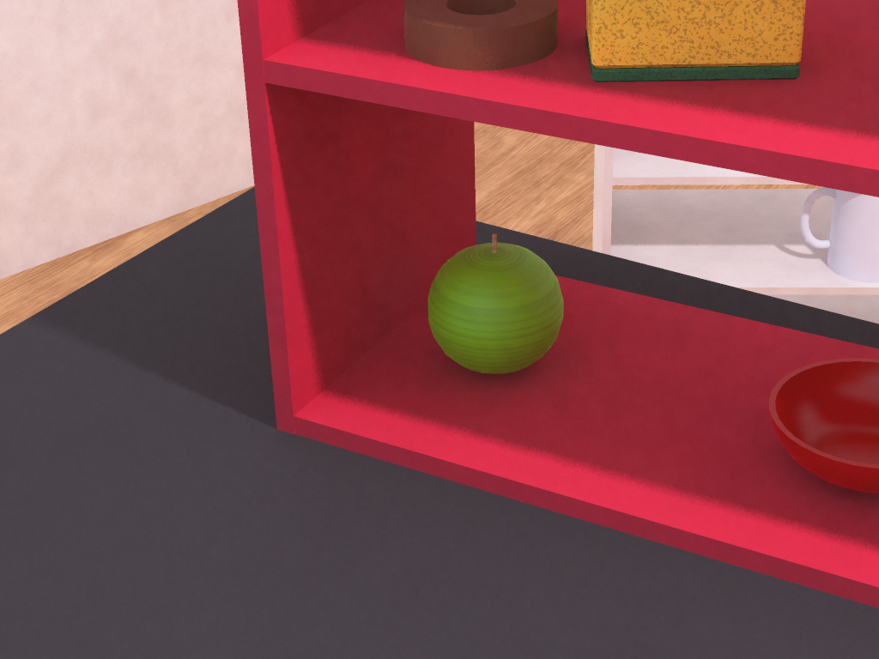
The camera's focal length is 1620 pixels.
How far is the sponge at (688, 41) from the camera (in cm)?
68.2
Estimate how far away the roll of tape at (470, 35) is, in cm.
72.5
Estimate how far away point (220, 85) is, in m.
2.991
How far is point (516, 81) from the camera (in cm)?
70.5
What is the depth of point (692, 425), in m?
0.815
